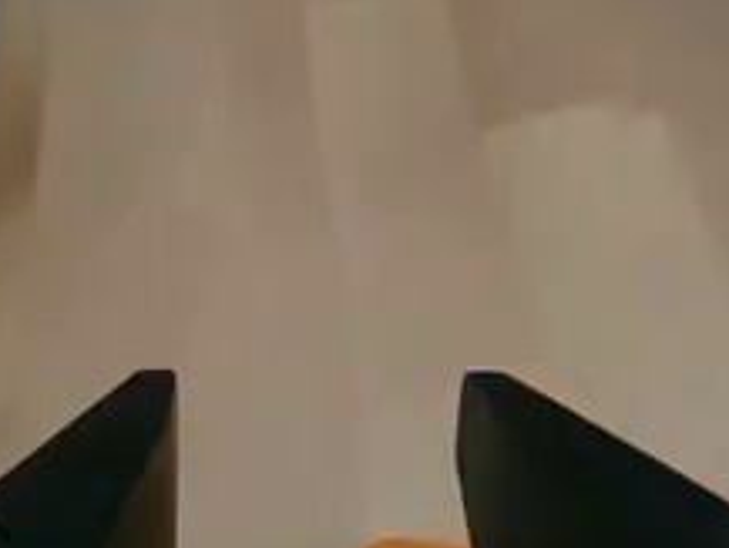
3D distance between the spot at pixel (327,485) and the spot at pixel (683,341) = 0.10 m
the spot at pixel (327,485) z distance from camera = 0.28 m
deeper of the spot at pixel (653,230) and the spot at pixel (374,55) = the spot at pixel (374,55)
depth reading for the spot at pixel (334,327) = 0.30 m
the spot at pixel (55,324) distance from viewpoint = 0.32 m
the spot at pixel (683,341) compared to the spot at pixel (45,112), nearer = the spot at pixel (683,341)
